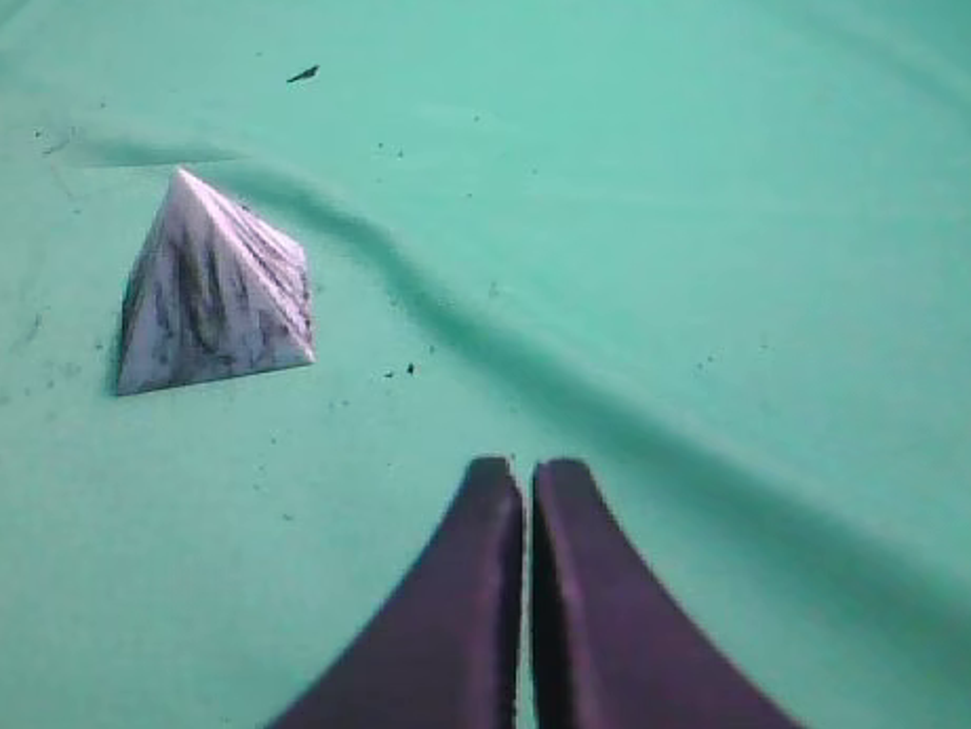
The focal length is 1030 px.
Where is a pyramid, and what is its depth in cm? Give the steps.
Position in the image: (215, 298)
Edges: (202, 182), (215, 378)
Span in pixels = √((215 − 202)² + (378 − 182)²) = 196 px
Real span ≈ 6.2 cm
Depth = focal length × real span ÷ span in pixels = 1030 × 6.2 ÷ 196 = 32.6 cm
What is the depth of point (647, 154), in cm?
41.6
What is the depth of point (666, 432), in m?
0.303
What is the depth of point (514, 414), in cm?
31.1
